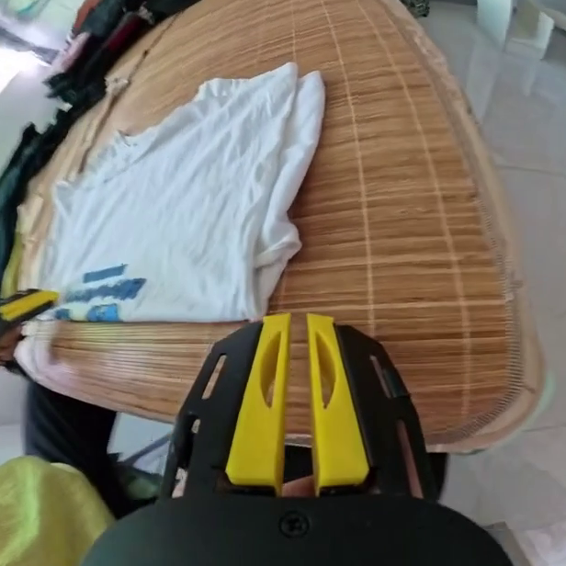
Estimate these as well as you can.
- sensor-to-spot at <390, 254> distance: 0.27 m
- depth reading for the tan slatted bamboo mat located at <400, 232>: 0.28 m
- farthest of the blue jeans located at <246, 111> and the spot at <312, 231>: not in this picture
